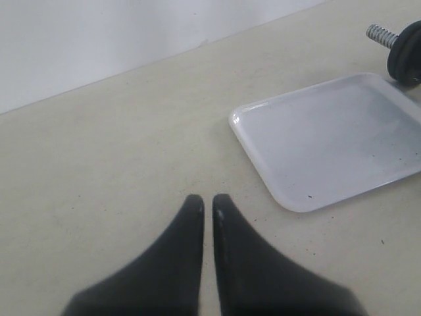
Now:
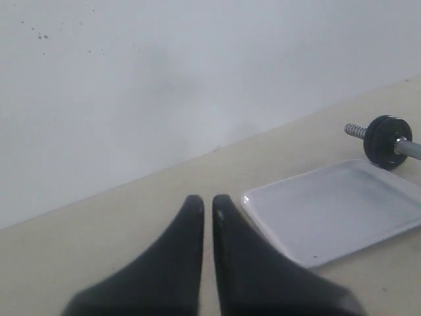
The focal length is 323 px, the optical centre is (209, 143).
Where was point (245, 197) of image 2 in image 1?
[235, 116]
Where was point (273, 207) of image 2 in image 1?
[268, 130]
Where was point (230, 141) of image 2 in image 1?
[221, 35]
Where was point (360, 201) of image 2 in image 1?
[368, 129]
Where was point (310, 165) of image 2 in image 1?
[314, 76]
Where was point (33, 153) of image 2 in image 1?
out of view
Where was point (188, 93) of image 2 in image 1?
out of view
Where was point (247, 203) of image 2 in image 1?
[238, 125]
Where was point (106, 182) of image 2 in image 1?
[68, 80]
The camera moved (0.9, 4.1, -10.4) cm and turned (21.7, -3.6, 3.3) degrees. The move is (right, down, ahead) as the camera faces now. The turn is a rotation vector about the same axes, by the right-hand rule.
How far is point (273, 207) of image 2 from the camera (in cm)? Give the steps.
Same point in image 1: (268, 130)
Lens distortion: small
Without the rotation = (268, 130) rotated by (-21.7, 3.6, -3.3) degrees = (296, 253)
Parallax in y = 253 - 207 = 46 px
Pixels from centre = 253 - 143 = 110 px
Depth = (focal length * move down - pixels from centre * move ahead) / parallax = (323 * 4.1 - 110 * (-10.4)) / 46 = (1324.3 - (-1144)) / 46 = 2468.3 / 46 = 53.7 cm
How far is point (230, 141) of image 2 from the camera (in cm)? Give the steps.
Same point in image 1: (221, 35)
Lens distortion: small
Without the rotation = (221, 35) rotated by (-21.7, 3.6, -3.3) degrees = (238, 160)
Parallax in y = 160 - 141 = 19 px
Pixels from centre = 160 - 143 = 17 px
Depth = (focal length * move down - pixels from centre * move ahead) / parallax = (323 * 4.1 - 17 * (-10.4)) / 19 = (1324.3 - (-176.8)) / 19 = 1501.1 / 19 = 79.0 cm
